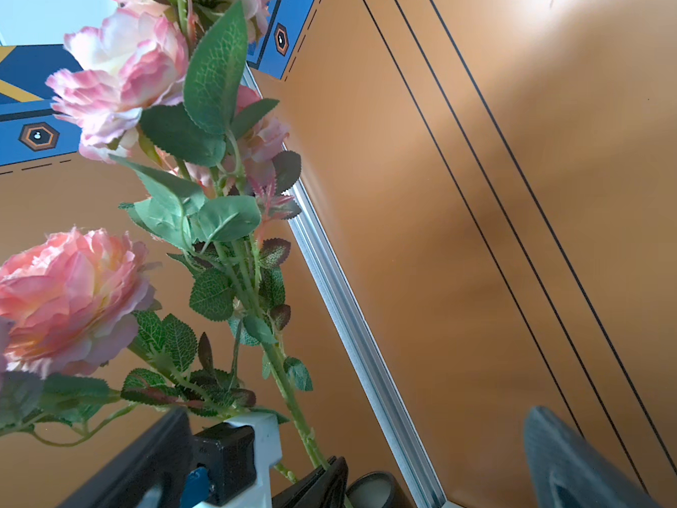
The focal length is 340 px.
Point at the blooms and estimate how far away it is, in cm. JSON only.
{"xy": [67, 297], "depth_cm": 15.4}
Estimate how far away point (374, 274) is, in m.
0.575
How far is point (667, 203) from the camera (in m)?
0.254
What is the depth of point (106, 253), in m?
0.167
